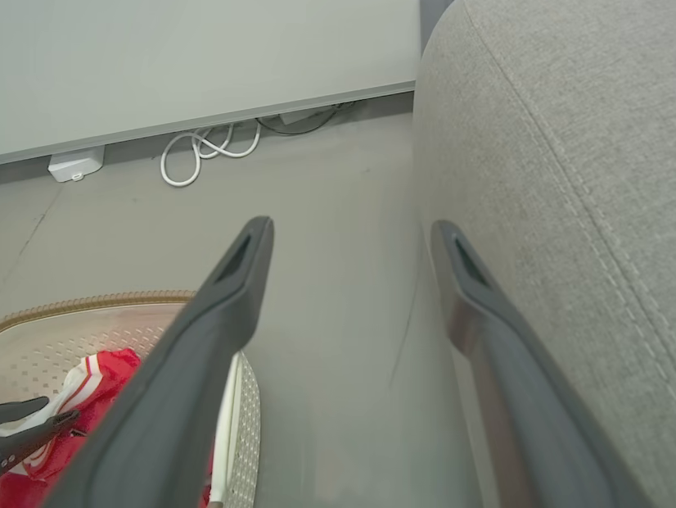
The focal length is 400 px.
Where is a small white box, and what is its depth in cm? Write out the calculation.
Location: (74, 164)
Opposite edges: (49, 170), (103, 160)
Apparent size = sqrt((103 - 49)^2 + (170 - 160)^2) = 55 px
Actual size ≈ 10.1 cm
Distance from the camera = focal length * actual size / apparent size = 400 * 10.1 / 55 = 73.5 cm
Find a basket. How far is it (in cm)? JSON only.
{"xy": [80, 303], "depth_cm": 38.3}
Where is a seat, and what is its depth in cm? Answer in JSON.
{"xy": [653, 164], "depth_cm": 15.8}
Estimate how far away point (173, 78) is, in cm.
67.0
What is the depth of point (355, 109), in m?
0.823
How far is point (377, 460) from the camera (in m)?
0.407
